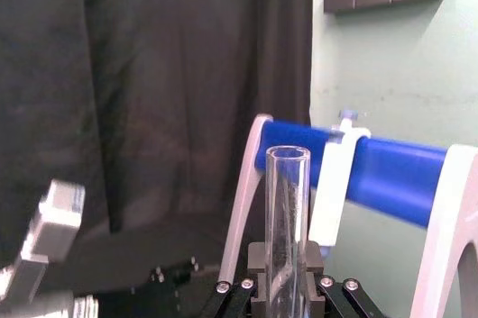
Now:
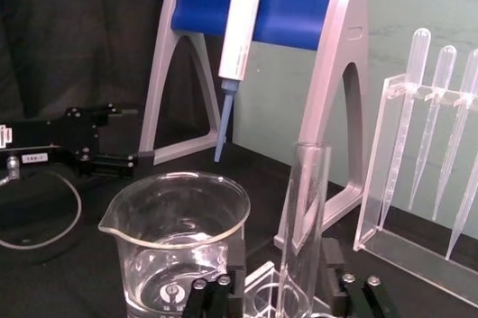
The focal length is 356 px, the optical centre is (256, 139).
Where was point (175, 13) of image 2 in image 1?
[259, 152]
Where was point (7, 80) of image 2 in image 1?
[98, 199]
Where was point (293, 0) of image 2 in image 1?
[393, 165]
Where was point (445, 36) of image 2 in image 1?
out of view
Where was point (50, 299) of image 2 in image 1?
out of view
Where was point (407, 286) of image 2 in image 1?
out of view
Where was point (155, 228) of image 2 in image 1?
out of view
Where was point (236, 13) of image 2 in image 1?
[328, 176]
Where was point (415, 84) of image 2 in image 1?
out of view
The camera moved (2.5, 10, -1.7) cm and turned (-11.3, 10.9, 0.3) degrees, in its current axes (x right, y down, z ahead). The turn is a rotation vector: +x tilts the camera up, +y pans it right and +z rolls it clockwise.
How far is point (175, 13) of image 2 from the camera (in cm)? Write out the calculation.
Match in image 1: (259, 152)
Lens distortion: small
Without the rotation = (259, 152) rotated by (11.3, -10.9, -0.3) degrees = (190, 81)
Disparity in y = 81 - 13 = 68 px
Pixels from centre = 81 - 139 = -58 px
Depth = (focal length * move down - pixels from centre * move ahead) / disparity = (356 * 10 - (-58) * (-1.7)) / 68 = (3560 - 98.6) / 68 = 3461.4 / 68 = 50.9 cm
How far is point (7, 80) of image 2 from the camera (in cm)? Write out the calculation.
Match in image 1: (98, 199)
Lens distortion: small
Without the rotation = (98, 199) rotated by (11.3, -10.9, -0.3) degrees = (12, 132)
Disparity in y = 132 - 80 = 52 px
Pixels from centre = 132 - 139 = -7 px
Depth = (focal length * move down - pixels from centre * move ahead) / disparity = (356 * 10 - (-7) * (-1.7)) / 52 = (3560 - 11.9) / 52 = 3548.1 / 52 = 68.2 cm
